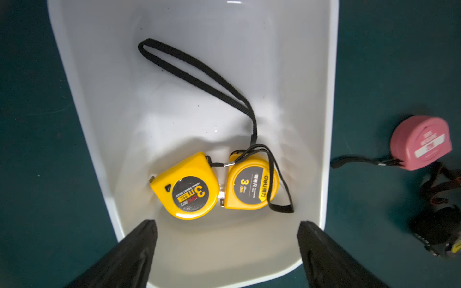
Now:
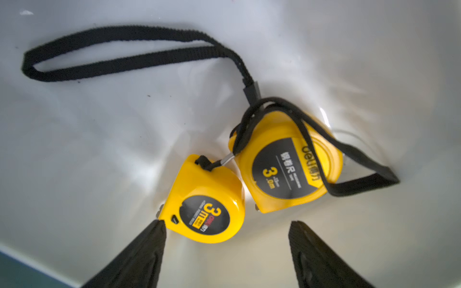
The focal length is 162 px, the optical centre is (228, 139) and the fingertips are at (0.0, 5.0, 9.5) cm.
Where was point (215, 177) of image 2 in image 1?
[212, 171]
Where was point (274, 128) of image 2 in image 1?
[258, 160]
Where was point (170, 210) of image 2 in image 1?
[169, 180]
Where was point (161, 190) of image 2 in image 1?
[157, 164]
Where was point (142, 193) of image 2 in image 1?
[146, 159]
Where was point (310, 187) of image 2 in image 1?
[258, 199]
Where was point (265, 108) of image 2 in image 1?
[260, 149]
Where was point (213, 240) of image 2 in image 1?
[182, 216]
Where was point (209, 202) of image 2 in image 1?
[201, 185]
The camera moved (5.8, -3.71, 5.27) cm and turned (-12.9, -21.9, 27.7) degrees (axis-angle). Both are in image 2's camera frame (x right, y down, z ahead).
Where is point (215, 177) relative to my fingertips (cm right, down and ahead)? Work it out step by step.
Match in image 1: (212, 171)
Lens distortion: small
With the camera's turn undone = (212, 171) rotated by (12.9, 21.9, -27.7) degrees = (281, 124)
Parallax in x = 281 − 215 = 66 px
Pixels from centre = 281 − 228 = 53 px
Depth = (focal length × move right − pixels from centre × move ahead) ÷ parallax = (162 × 5.8 − 53 × 5.27) ÷ 66 = (939.6 − 279.31) ÷ 66 = 660.29 ÷ 66 = 10.0 cm
Right of the camera = (x − centre x) × depth ÷ focal length = (215 − 228) × 10.0 ÷ 162 = -0.8 cm
Down from the camera = (y − centre y) × depth ÷ focal length = (177 − 139) × 10.0 ÷ 162 = 2.3 cm
Offset = (right, down, depth) − fingertips = (-0.8, 2.3, 10.0) − (0.0, 5.0, 9.5) = (-0.8, -2.7, 0.5) cm
If I closed now, would that point be between the fingertips? no
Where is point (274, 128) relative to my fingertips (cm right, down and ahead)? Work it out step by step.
Match in image 1: (258, 160)
Lens distortion: small
With the camera's turn undone = (258, 160) rotated by (12.9, 21.9, -27.7) degrees = (327, 89)
Parallax in x = 327 − 274 = 53 px
Pixels from centre = 327 − 228 = 99 px
Depth = (focal length × move right − pixels from centre × move ahead) ÷ parallax = (162 × 5.8 − 99 × 5.27) ÷ 53 = (939.6 − 521.73) ÷ 53 = 417.87 ÷ 53 = 7.9 cm
Right of the camera = (x − centre x) × depth ÷ focal length = (274 − 228) × 7.9 ÷ 162 = 2.2 cm
Down from the camera = (y − centre y) × depth ÷ focal length = (128 − 139) × 7.9 ÷ 162 = -0.5 cm
Offset = (right, down, depth) − fingertips = (2.2, -0.5, 7.9) − (0.0, 5.0, 9.5) = (2.2, -5.5, -1.6) cm
If I closed now, would that point be between the fingertips? no
